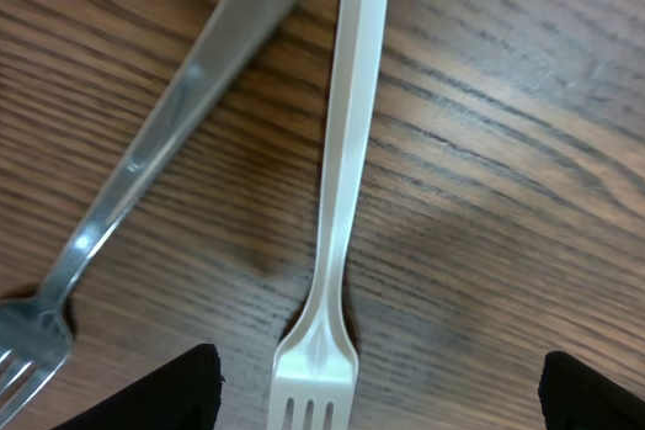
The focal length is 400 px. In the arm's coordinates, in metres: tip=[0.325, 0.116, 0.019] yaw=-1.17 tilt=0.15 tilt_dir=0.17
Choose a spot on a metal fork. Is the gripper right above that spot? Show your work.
Metal fork: at (117, 196)
Going straight down, the gripper lands at: (377, 308)
Error right in the image ≈ -0.071 m
Error up in the image ≈ 0.035 m
Image right, in the arm's axes = (cos(yaw), sin(yaw)) = (cos(-1.17), sin(-1.17)) = (0.390, -0.921)
Image up, in the arm's axes = (-sin(yaw), cos(yaw)) = (0.921, 0.390)
Move = error right * image right + error up * image up = -0.071 * (0.390, -0.921) + 0.035 * (0.921, 0.390) = (0.005, 0.079) m
Goal = tip + move = (0.325, 0.116) + (0.005, 0.079) = (0.330, 0.195) m
Distance to move = sqrt(0.005^2 + 0.079^2) = 0.079 m
Lined up (within 0.02 m)? 0.079 >= 0.02, so no
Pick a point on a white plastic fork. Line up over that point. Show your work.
White plastic fork: at (326, 234)
Going straight down, the gripper lands at: (377, 308)
Error right in the image ≈ -0.015 m
Error up in the image ≈ 0.024 m
Image right, in the arm's axes = (cos(yaw), sin(yaw)) = (cos(-1.17), sin(-1.17)) = (0.390, -0.921)
Image up, in the arm's axes = (-sin(yaw), cos(yaw)) = (0.921, 0.390)
Move = error right * image right + error up * image up = -0.015 * (0.390, -0.921) + 0.024 * (0.921, 0.390) = (0.016, 0.023) m
Goal = tip + move = (0.325, 0.116) + (0.016, 0.023) = (0.341, 0.139) m
Distance to move = sqrt(0.016^2 + 0.023^2) = 0.028 m
Lined up before the move (within 0.02 m)? 0.028 >= 0.02, so no
